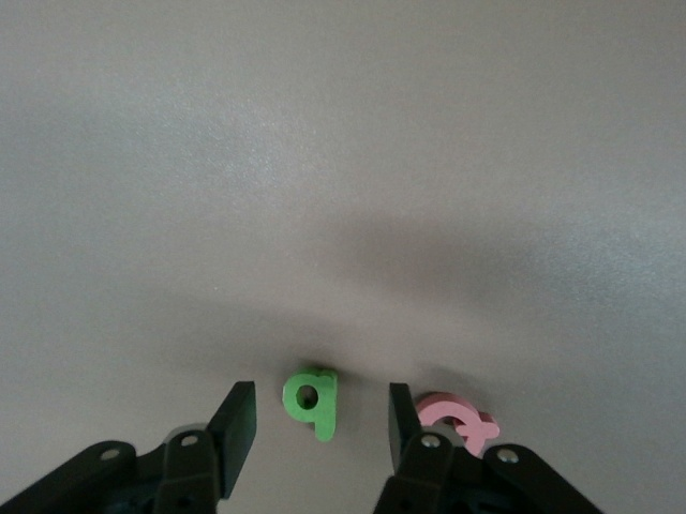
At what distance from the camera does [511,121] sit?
173mm

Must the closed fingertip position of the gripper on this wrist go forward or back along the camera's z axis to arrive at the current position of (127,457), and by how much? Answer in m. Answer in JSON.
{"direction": "back", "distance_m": 0.058}

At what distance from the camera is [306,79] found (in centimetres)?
17.8

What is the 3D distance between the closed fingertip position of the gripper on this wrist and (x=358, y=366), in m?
0.035

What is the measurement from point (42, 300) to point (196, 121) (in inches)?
4.63

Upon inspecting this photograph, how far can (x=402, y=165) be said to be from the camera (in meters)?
0.180

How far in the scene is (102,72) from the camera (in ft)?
0.608

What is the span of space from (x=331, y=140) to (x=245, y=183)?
4.3cm

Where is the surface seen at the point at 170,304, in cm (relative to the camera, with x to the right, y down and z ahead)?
(-8.3, 2.1, 19.7)

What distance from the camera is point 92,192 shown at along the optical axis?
193 millimetres

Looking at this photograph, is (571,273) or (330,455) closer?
(571,273)

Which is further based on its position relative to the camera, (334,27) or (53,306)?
(53,306)

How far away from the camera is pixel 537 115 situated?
172 mm

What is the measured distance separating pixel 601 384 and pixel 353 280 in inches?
4.75

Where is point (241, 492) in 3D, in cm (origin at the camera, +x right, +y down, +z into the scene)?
(-5.2, 11.6, 20.7)

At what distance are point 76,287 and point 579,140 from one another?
0.782 ft

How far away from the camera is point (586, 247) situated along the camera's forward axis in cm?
17.7

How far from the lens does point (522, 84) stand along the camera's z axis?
17.1 cm

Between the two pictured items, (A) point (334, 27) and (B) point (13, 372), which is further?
(B) point (13, 372)

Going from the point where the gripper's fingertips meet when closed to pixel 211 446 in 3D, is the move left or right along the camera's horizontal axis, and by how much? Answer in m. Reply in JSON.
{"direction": "left", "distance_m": 0.027}

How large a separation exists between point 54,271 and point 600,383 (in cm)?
26.1

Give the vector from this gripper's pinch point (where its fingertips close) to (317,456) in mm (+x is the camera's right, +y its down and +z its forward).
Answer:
(-4, 33, 36)

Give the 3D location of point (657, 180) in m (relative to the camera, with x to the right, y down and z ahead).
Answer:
(0.130, -0.034, 0.172)

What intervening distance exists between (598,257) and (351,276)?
0.107 m

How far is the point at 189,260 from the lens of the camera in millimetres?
193
